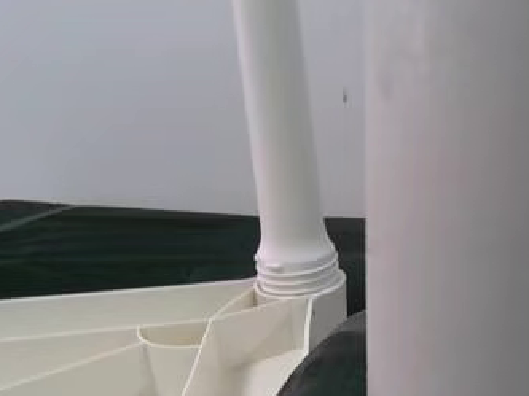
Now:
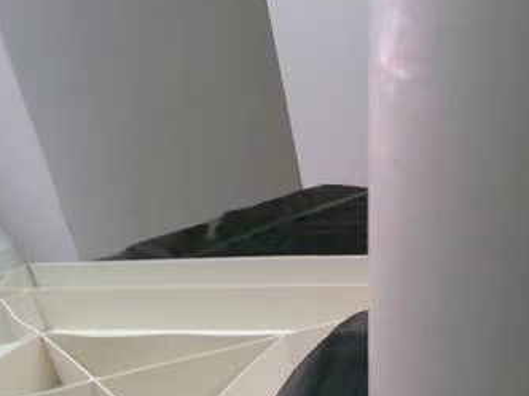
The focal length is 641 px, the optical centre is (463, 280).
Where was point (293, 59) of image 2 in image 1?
out of view
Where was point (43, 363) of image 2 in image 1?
out of view
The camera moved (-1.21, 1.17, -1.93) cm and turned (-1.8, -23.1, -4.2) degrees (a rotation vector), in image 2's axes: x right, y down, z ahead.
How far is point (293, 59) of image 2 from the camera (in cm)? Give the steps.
In image 1: out of view, so can't triangulate
Depth ~ 83.3 cm
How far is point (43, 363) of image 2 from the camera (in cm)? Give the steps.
In image 1: out of view, so can't triangulate
Depth ~ 38.2 cm
